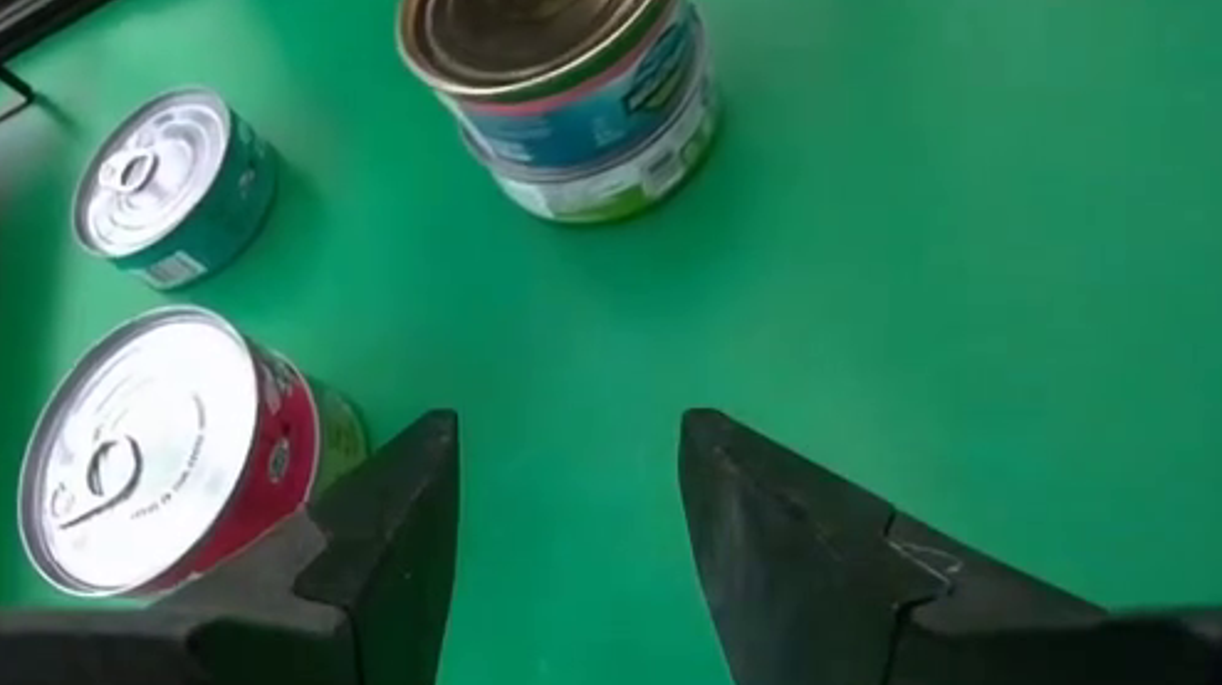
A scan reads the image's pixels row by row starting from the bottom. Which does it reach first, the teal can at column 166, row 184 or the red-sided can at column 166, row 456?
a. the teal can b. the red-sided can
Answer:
b
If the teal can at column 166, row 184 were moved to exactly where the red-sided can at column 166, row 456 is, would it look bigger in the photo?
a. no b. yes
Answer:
b
